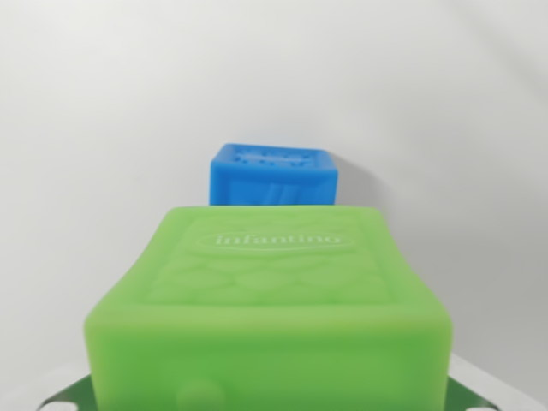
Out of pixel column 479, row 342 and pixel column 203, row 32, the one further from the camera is pixel column 479, row 342.
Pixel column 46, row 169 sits 22.7 cm from the camera.
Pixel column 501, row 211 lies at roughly 23.4 cm from the camera.
